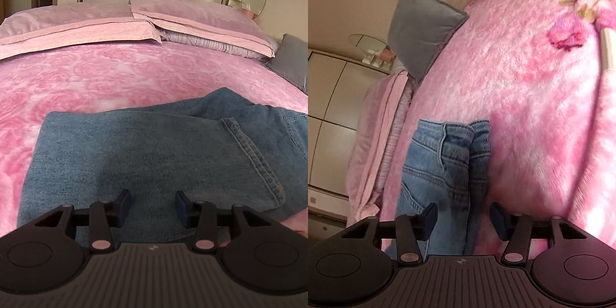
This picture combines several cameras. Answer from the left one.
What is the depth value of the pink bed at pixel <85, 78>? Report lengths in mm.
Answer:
Roughly 384 millimetres.
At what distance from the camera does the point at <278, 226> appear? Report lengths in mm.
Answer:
Looks like 62 millimetres.
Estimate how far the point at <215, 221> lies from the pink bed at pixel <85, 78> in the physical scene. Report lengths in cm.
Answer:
It's about 42.3 centimetres.
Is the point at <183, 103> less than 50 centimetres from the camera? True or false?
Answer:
True
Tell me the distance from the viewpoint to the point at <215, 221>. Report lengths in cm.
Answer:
The depth is 7.8 centimetres.
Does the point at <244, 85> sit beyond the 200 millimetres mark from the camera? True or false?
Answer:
True
